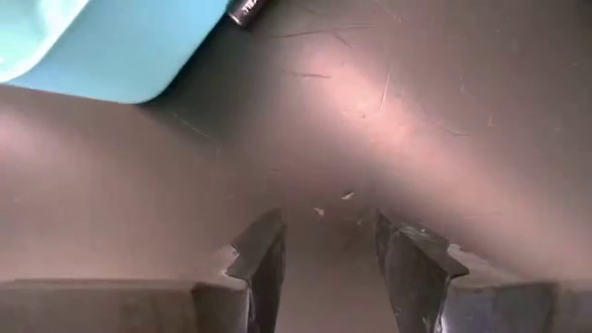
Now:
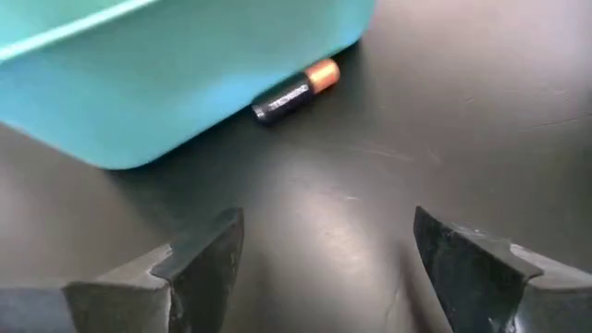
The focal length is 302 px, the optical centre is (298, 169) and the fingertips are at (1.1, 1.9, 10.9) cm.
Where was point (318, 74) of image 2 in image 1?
out of view
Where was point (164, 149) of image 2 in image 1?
[172, 74]
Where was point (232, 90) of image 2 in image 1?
[201, 6]
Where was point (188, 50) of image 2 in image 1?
out of view
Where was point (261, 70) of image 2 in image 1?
out of view
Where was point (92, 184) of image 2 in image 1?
[130, 119]
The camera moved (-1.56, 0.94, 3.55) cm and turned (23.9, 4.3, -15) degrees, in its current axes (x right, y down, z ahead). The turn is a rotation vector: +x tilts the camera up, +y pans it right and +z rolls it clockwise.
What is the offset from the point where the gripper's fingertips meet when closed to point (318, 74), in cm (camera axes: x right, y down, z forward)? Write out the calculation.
Same point in image 1: out of view, so can't triangulate
Estimated depth ~ 15.9 cm
Right of the camera = (x - centre x) * depth / focal length = (318 - 298) * 15.9 / 302 = 1.1 cm
Down from the camera = (y - centre y) * depth / focal length = (74 - 169) * 15.9 / 302 = -5.0 cm
Offset = (right, down, depth) - fingertips = (1.1, -5.0, 15.9) - (1.1, 1.9, 10.9) = (0.0, -6.9, 5.0) cm
Between the fingers? no
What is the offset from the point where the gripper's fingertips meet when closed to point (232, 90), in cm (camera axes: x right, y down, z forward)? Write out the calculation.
Same point in image 1: (201, 6)
Lens distortion: small
With the camera's turn undone = (201, 6) rotated by (-23.9, -4.3, 15) degrees = (216, 123)
Shift in y = 123 - 90 = 33 px
Pixels from centre = 123 - 169 = -46 px
Depth = (focal length * move down - pixels from centre * move ahead) / shift = (302 * 0.94 - (-46) * 3.55) / 33 = (283.88 - (-163.3)) / 33 = 447.18 / 33 = 13.6 cm
Right of the camera = (x - centre x) * depth / focal length = (232 - 298) * 13.6 / 302 = -3.0 cm
Down from the camera = (y - centre y) * depth / focal length = (90 - 169) * 13.6 / 302 = -3.6 cm
Offset = (right, down, depth) - fingertips = (-3.0, -3.6, 13.6) - (1.1, 1.9, 10.9) = (-4.1, -5.5, 2.7) cm
Between the fingers? no
